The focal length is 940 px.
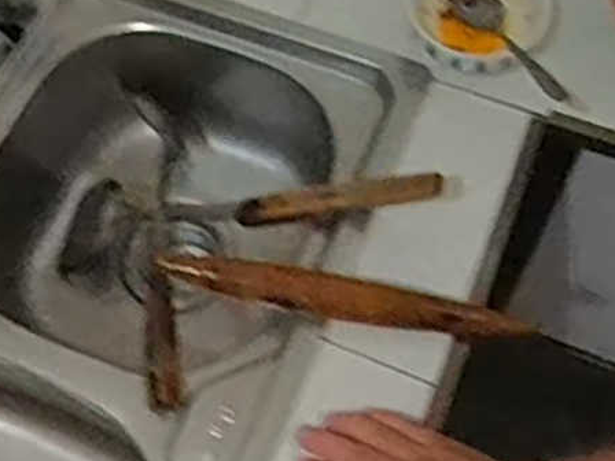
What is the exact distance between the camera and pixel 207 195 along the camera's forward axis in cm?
92.8

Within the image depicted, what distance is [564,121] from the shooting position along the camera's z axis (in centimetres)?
74.7

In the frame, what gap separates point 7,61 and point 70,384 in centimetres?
29.2

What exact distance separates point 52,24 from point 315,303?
0.355 meters

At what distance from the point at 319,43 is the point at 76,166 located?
284 mm

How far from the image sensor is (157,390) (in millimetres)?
668

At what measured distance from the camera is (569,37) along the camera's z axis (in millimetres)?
771

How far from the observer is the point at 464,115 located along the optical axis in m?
0.778

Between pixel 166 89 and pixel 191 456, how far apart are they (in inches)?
14.62

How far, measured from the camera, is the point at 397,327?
0.681 metres

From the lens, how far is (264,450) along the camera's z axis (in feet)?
2.153

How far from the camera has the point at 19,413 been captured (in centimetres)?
82.7

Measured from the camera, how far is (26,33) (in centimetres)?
80.4

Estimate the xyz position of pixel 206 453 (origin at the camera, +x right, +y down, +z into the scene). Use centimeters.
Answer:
(-7.0, 15.2, 65.6)

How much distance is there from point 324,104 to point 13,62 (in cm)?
27.2

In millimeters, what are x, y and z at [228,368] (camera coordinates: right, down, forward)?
(-57, 98, 684)

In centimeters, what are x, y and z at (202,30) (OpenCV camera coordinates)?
(-9.1, -17.3, 80.1)
